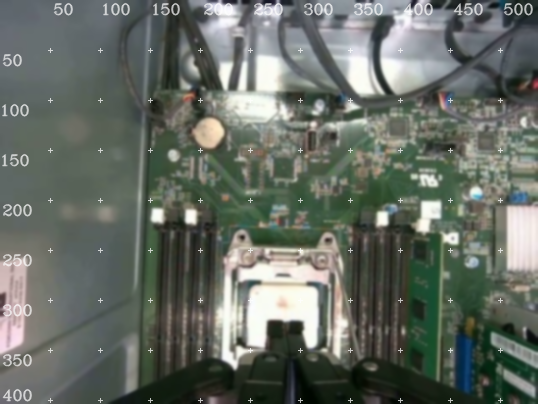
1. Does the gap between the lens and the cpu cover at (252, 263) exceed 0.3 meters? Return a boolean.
false
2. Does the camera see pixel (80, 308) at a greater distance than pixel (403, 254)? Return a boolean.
false
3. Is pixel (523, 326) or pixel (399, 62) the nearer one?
pixel (523, 326)
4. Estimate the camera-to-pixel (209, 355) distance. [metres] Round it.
0.21 meters
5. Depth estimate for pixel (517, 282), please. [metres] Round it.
0.21 meters
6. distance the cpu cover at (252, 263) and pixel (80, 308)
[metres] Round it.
0.10 meters
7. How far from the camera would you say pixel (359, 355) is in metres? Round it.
0.21 meters
